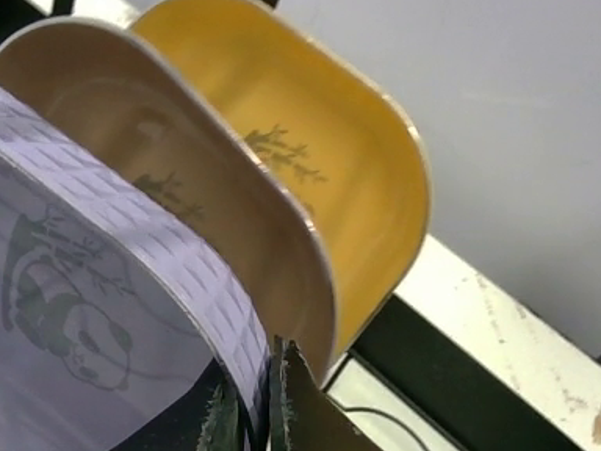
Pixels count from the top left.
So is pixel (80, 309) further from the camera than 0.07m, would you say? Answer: yes
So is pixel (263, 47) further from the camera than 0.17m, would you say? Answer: yes
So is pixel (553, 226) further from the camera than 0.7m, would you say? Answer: no
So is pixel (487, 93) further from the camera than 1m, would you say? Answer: no
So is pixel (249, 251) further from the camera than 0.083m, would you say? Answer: yes
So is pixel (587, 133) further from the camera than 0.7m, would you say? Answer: no
